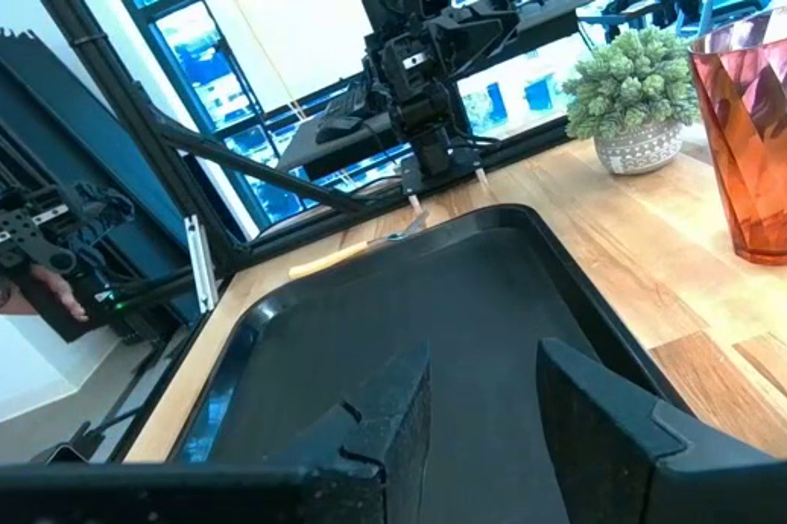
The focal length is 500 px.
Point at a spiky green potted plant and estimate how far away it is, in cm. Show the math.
Pixel: (634, 107)
Edges: (618, 37), (641, 172)
Span in pixels = sqrt((641 - 618)^2 + (172 - 37)^2) = 137 px
Physical span ≈ 14.4 cm
Distance = focal length * physical span / span in pixels = 500 * 14.4 / 137 = 52.6 cm
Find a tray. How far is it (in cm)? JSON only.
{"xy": [474, 289], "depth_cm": 47.3}
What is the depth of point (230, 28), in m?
3.006
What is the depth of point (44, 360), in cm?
265.9
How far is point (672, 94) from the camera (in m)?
0.492
